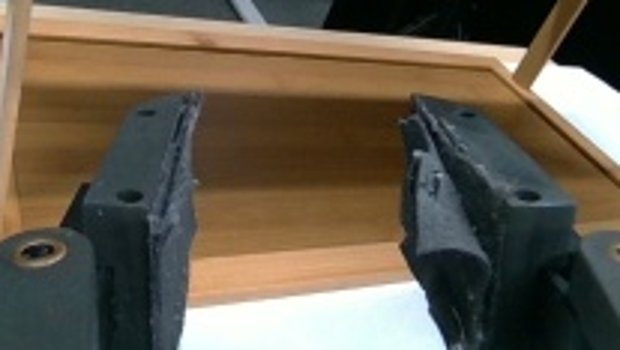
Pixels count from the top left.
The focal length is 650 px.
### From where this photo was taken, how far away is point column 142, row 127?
roughly 9.5cm

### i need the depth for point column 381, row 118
roughly 46.5cm

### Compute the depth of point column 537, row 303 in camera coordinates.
roughly 8.3cm

